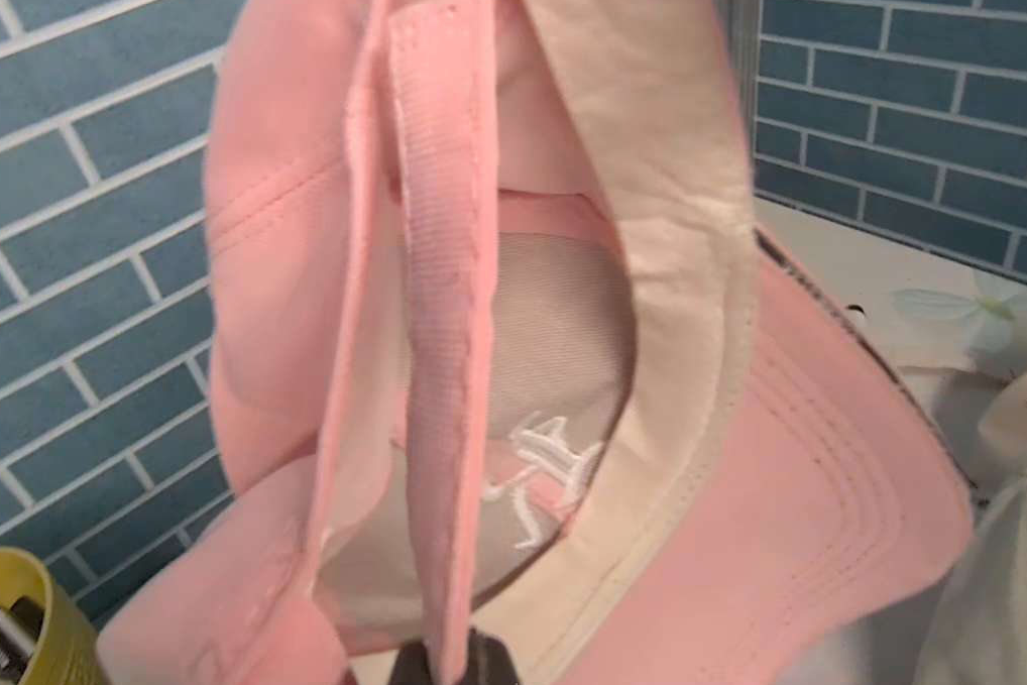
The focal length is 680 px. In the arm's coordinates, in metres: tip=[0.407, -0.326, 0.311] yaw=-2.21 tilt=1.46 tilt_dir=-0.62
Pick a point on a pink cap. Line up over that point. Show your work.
Pink cap: at (560, 426)
Where the gripper would land: (447, 650)
Error right in the image: about 0.021 m
Error up in the image: about 0.057 m
Image right, in the arm's axes = (cos(yaw), sin(yaw)) = (cos(-2.21), sin(-2.21)) = (-0.597, -0.803)
Image up, in the arm's axes = (-sin(yaw), cos(yaw)) = (0.803, -0.597)
Move = error right * image right + error up * image up = 0.021 * (-0.597, -0.803) + 0.057 * (0.803, -0.597) = (0.033, -0.051) m
New position = tip + move = (0.407, -0.326) + (0.033, -0.051) = (0.440, -0.377) m
Length of the move = sqrt(0.033^2 + (-0.051)^2) = 0.061 m
Lined up already (within 0.02 m)? 0.061 >= 0.02, so no
